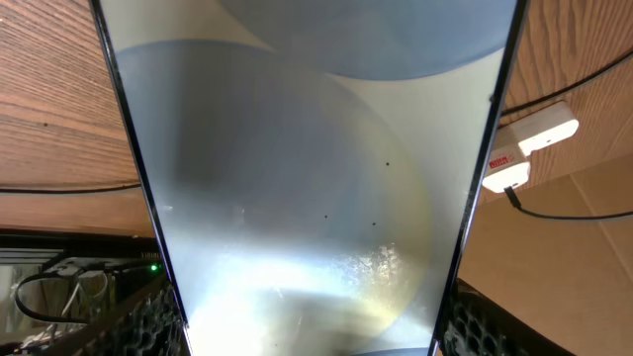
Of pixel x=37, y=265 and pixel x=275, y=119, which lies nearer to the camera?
Pixel x=275, y=119.
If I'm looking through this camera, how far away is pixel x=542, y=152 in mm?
475mm.
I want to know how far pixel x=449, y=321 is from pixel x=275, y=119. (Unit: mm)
71mm.
